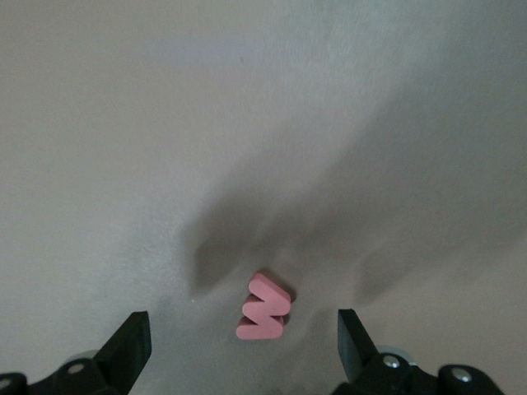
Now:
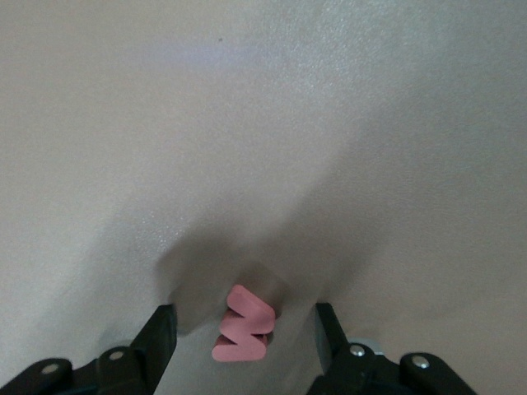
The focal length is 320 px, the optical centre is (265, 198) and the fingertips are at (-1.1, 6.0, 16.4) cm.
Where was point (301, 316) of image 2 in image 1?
[315, 300]
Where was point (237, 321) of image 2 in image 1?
[258, 304]
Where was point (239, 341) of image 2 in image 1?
[259, 322]
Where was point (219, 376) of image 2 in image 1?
[242, 352]
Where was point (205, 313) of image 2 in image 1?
[230, 295]
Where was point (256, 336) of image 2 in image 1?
[274, 317]
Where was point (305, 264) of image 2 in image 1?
[317, 255]
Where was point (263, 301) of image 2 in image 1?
[280, 287]
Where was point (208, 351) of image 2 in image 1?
[233, 330]
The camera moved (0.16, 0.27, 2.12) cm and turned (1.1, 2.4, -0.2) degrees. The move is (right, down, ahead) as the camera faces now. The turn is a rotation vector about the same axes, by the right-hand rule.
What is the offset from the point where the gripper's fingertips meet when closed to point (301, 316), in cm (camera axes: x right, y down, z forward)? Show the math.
Match in image 1: (315, 300)
Lens distortion: small
With the camera's turn undone = (315, 300) rotated by (-1.1, -2.4, 0.2) degrees = (301, 306)
Disparity in y = 306 - 316 = -10 px
Pixels from centre = 306 - 198 = 108 px
Depth = (focal length * move down - pixels from centre * move ahead) / disparity = (320 * 0.27 - 108 * 2.12) / (-10) = (86.4 - 228.96) / (-10) = -142.56 / (-10) = 14.3 cm
Right of the camera = (x - centre x) * depth / focal length = (301 - 265) * 14.3 / 320 = 1.6 cm
Down from the camera = (y - centre y) * depth / focal length = (316 - 198) * 14.3 / 320 = 5.3 cm
From the fingertips = (right, down, depth) - fingertips = (1.6, 5.3, 14.3) - (-1.1, 6.0, 16.4) = (2.7, -0.7, -2.1) cm
Between the fingers? maybe
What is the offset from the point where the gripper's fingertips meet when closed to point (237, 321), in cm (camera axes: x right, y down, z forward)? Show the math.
Match in image 1: (258, 304)
Lens distortion: small
With the camera's turn undone = (258, 304) rotated by (-1.1, -2.4, 0.2) degrees = (244, 311)
Disparity in y = 311 - 321 = -10 px
Pixels from centre = 311 - 198 = 113 px
Depth = (focal length * move down - pixels from centre * move ahead) / disparity = (320 * 0.27 - 113 * 2.12) / (-10) = (86.4 - 239.56) / (-10) = -153.16 / (-10) = 15.3 cm
Right of the camera = (x - centre x) * depth / focal length = (237 - 265) * 15.3 / 320 = -1.3 cm
Down from the camera = (y - centre y) * depth / focal length = (321 - 198) * 15.3 / 320 = 5.9 cm
From the fingertips = (right, down, depth) - fingertips = (-1.3, 5.9, 15.3) - (-1.1, 6.0, 16.4) = (-0.2, -0.1, -1.1) cm
Between the fingers? yes
